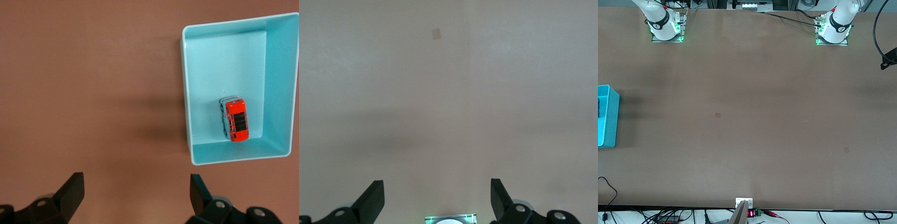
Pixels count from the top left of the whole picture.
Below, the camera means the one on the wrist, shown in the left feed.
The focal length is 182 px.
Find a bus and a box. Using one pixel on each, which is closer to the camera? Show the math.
Bus: at (237, 120), depth ≈ 46.6 cm
Box: at (189, 116), depth ≈ 42.1 cm
Comparison: 42.1 < 46.6
Closer to the camera: box
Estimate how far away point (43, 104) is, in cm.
51.3
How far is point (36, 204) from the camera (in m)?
0.10
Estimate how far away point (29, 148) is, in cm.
54.4
